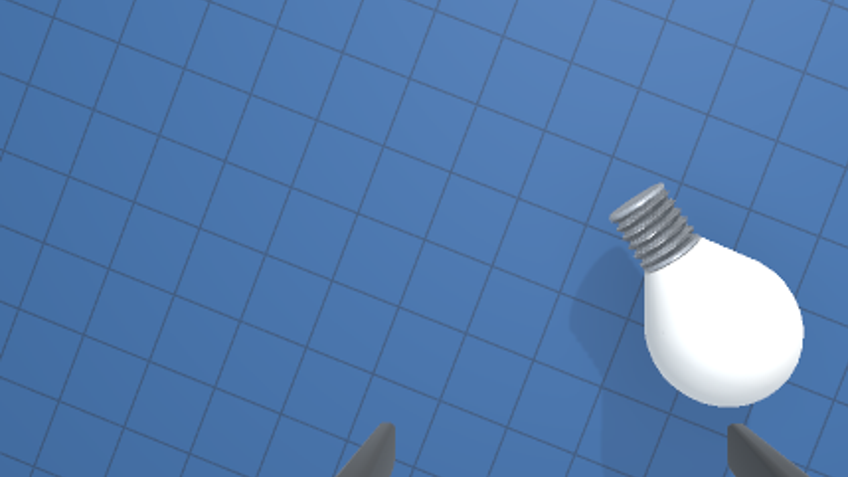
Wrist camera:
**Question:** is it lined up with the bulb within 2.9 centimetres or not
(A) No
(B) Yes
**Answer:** (A)

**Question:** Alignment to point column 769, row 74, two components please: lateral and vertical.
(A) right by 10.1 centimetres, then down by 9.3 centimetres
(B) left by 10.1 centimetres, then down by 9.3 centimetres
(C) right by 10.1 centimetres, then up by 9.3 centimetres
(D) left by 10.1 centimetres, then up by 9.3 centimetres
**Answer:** (C)

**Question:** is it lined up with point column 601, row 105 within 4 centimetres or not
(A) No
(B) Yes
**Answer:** (A)

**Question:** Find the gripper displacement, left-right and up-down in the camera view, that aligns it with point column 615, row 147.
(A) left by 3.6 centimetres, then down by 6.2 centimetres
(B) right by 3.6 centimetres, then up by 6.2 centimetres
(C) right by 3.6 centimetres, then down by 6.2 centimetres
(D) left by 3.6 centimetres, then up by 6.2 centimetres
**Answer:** (B)

